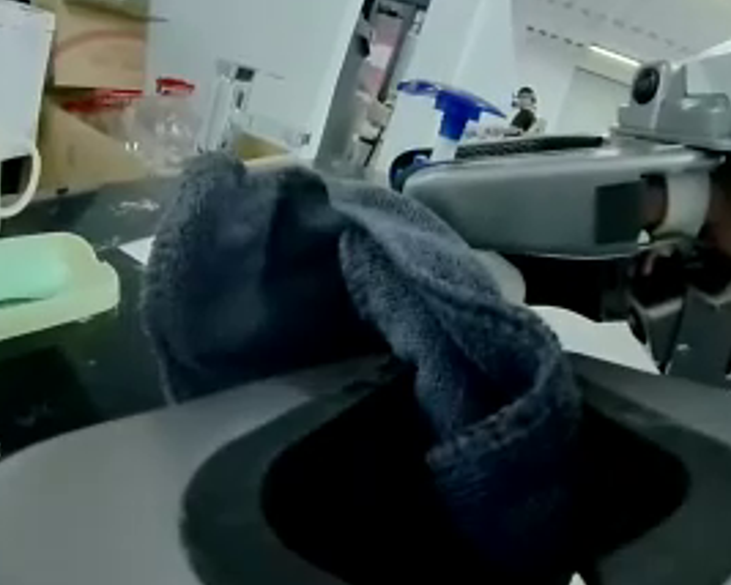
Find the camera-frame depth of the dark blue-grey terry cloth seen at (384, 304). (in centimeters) 9.5 cm
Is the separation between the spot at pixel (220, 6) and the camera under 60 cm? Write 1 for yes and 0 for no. 0
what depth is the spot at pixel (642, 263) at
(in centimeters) 16.3 cm
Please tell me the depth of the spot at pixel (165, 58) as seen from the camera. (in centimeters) 124.8 cm
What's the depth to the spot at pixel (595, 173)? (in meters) 0.103 m
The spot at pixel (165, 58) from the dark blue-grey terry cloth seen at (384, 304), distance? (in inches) 61.3 in
